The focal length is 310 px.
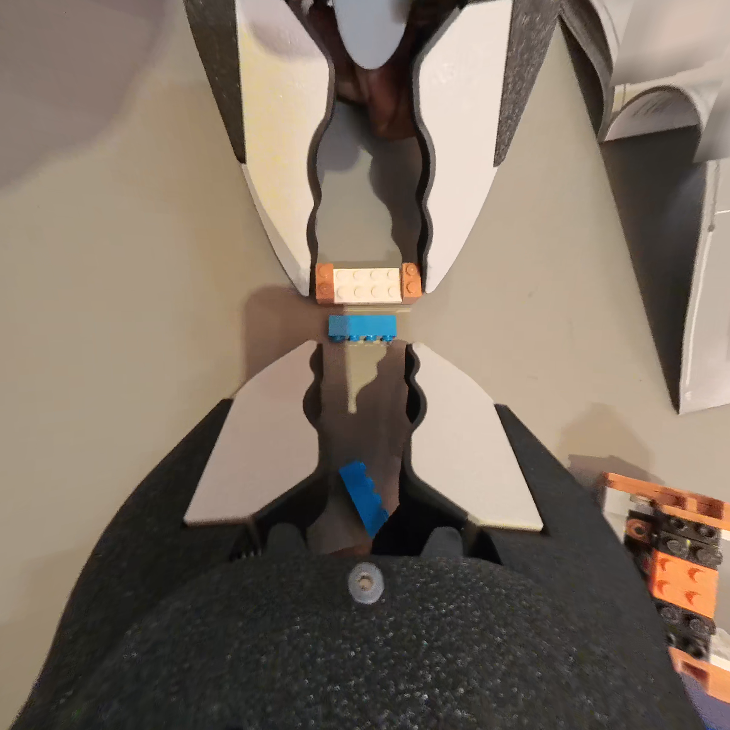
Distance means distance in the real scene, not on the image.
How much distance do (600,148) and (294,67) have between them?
17.9 cm

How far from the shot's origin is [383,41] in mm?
109

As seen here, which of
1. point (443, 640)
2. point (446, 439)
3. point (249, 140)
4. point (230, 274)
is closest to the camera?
point (443, 640)

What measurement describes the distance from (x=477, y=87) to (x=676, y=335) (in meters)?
0.17

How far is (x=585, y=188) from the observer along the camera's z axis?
0.567ft

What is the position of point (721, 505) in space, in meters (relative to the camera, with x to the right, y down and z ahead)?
(0.131, 0.052, 0.114)

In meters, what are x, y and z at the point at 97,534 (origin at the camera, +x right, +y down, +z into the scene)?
(-0.117, 0.074, 0.137)

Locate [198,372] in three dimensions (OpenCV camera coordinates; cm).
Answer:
(-7.9, 0.4, 14.7)

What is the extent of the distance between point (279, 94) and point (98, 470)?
0.543 feet

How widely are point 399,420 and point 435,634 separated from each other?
109mm

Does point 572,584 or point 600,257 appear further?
point 600,257

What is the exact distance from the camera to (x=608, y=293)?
168 mm

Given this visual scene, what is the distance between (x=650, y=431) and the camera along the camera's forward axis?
162 mm

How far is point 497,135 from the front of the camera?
0.344 feet

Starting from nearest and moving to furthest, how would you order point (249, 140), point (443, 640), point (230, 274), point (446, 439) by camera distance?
point (443, 640) < point (446, 439) < point (249, 140) < point (230, 274)

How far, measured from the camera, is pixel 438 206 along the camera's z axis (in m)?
0.12

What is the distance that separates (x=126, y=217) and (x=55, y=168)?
0.04 meters

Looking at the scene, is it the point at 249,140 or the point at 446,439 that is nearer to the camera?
the point at 446,439

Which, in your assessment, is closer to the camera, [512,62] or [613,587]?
[613,587]

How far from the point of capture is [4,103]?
15.1cm

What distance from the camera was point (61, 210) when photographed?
149 mm

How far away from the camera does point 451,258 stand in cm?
13.4

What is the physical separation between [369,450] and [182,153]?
0.571 feet
